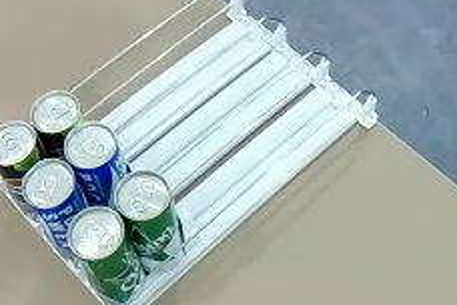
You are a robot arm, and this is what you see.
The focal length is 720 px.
Question: What's the grasp width for the green can at 95,235 (cm)? Number only.
Answer: 4.5

